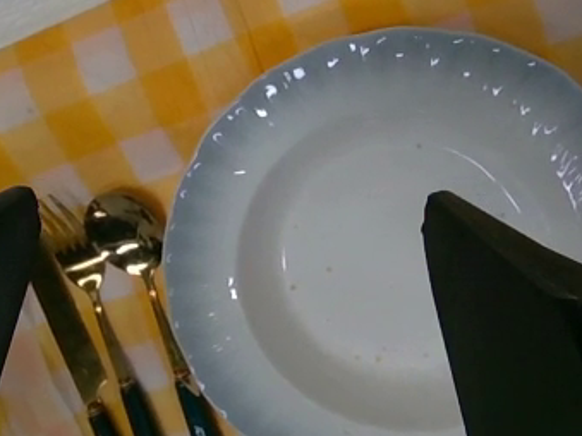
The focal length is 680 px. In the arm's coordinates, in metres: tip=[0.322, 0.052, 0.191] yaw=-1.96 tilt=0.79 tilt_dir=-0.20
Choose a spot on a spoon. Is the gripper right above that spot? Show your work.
Spoon: pixel (122, 227)
Spot straight below the gripper: (305, 130)
Offset right in the image ≈ -0.085 m
Offset up in the image ≈ -0.048 m
Image right, in the arm's axes = (cos(yaw), sin(yaw)) = (cos(-1.96), sin(-1.96)) = (-0.379, -0.925)
Image up, in the arm's axes = (-sin(yaw), cos(yaw)) = (0.925, -0.379)
Move = offset right × image right + offset up × image up = -0.085 × (-0.379, -0.925) + (-0.048) × (0.925, -0.379) = (-0.012, 0.097) m
Target = tip + move = (0.322, 0.052) + (-0.012, 0.097) = (0.310, 0.149) m
Distance to move = √((-0.012)² + 0.097²) = 0.098 m
Lined up (within 0.02 m)? 0.098 ≥ 0.02, so no
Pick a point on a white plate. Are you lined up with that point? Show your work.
White plate: pixel (301, 299)
Spot straight below the gripper: (305, 130)
Offset right in the image ≈ -0.003 m
Offset up in the image ≈ -0.083 m
Image right, in the arm's axes = (cos(yaw), sin(yaw)) = (cos(-1.96), sin(-1.96)) = (-0.379, -0.925)
Image up, in the arm's axes = (-sin(yaw), cos(yaw)) = (0.925, -0.379)
Move = offset right × image right + offset up × image up = -0.003 × (-0.379, -0.925) + (-0.083) × (0.925, -0.379) = (-0.076, 0.034) m
Target = tip + move = (0.322, 0.052) + (-0.076, 0.034) = (0.246, 0.086) m
Distance to move = √((-0.076)² + 0.034²) = 0.083 m
Lined up (within 0.02 m)? 0.083 ≥ 0.02, so no
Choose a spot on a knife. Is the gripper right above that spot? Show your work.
Knife: pixel (64, 321)
Spot straight below the gripper: (305, 130)
Offset right in the image ≈ -0.126 m
Offset up in the image ≈ -0.105 m
Image right, in the arm's axes = (cos(yaw), sin(yaw)) = (cos(-1.96), sin(-1.96)) = (-0.379, -0.925)
Image up, in the arm's axes = (-sin(yaw), cos(yaw)) = (0.925, -0.379)
Move = offset right × image right + offset up × image up = -0.126 × (-0.379, -0.925) + (-0.105) × (0.925, -0.379) = (-0.049, 0.156) m
Target = tip + move = (0.322, 0.052) + (-0.049, 0.156) = (0.273, 0.208) m
Distance to move = √((-0.049)² + 0.156²) = 0.164 m
Lined up (within 0.02 m)? 0.164 ≥ 0.02, so no
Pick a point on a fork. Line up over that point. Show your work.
Fork: pixel (79, 261)
Spot straight below the gripper: (305, 130)
Offset right in the image ≈ -0.112 m
Offset up in the image ≈ -0.070 m
Image right, in the arm's axes = (cos(yaw), sin(yaw)) = (cos(-1.96), sin(-1.96)) = (-0.379, -0.925)
Image up, in the arm's axes = (-sin(yaw), cos(yaw)) = (0.925, -0.379)
Move = offset right × image right + offset up × image up = -0.112 × (-0.379, -0.925) + (-0.070) × (0.925, -0.379) = (-0.022, 0.130) m
Target = tip + move = (0.322, 0.052) + (-0.022, 0.130) = (0.300, 0.182) m
Distance to move = √((-0.022)² + 0.130²) = 0.132 m
Lined up already (within 0.02 m)? 0.132 ≥ 0.02, so no
